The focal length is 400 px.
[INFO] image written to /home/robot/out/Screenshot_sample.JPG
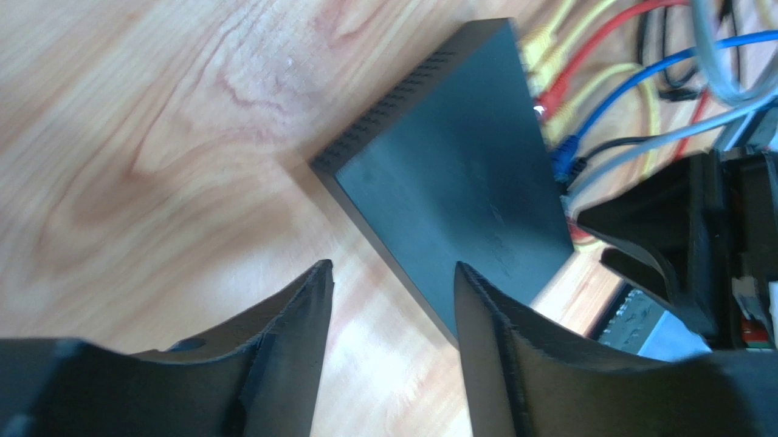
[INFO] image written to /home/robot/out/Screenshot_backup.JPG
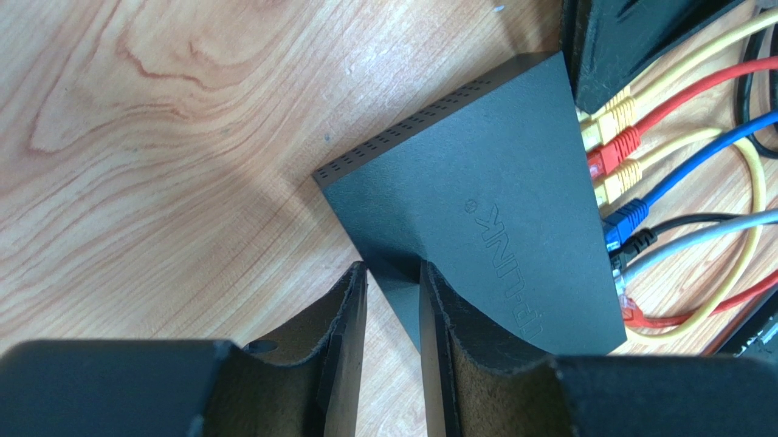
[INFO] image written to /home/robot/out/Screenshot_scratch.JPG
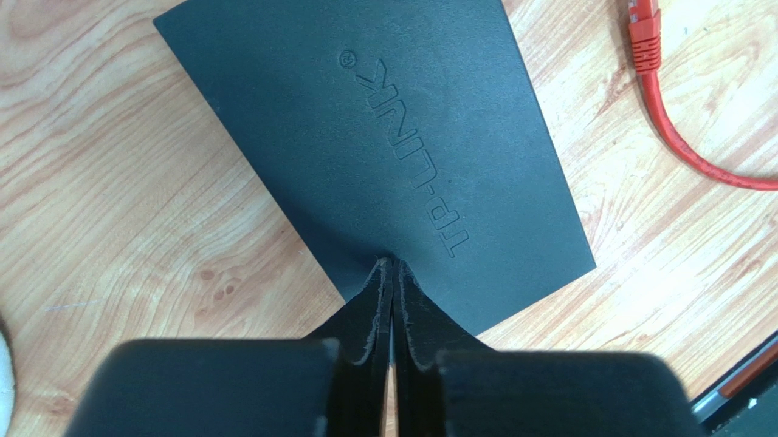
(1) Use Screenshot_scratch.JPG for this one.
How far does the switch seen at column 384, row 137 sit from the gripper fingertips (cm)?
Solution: The straight-line distance between the gripper tips and the switch seen at column 384, row 137 is 5.0 cm.
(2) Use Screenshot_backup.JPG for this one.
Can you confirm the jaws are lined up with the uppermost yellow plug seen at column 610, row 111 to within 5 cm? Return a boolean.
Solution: False
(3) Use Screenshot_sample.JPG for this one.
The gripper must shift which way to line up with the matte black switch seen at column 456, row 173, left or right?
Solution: The matte black switch seen at column 456, row 173 is positioned to the gripper's right.
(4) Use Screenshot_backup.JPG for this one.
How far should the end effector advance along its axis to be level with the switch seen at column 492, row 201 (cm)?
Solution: The axial distance from the jaws to the switch seen at column 492, row 201 is 2.2 cm.
